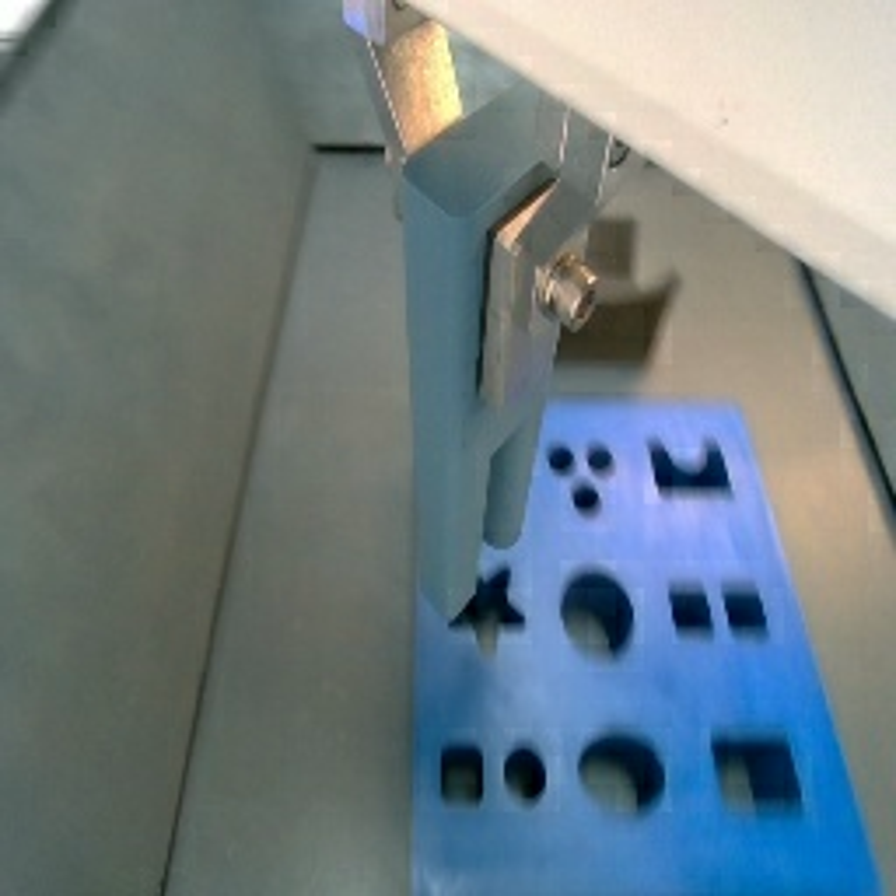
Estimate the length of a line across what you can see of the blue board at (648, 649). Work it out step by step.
Real span ≈ 22.5 cm
Edges: (418, 649), (810, 649)
Span in the image = 810 - 418 = 392 px
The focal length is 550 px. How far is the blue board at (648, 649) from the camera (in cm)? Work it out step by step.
Depth = focal length * real span / span in the image = 550 * 22.5 / 392 = 31.6 cm
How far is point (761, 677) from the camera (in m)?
0.305
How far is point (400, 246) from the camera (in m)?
0.535
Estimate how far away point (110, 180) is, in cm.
38.9
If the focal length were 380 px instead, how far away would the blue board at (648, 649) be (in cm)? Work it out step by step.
Depth = focal length * real span / span in the image = 380 * 22.5 / 392 = 21.8 cm
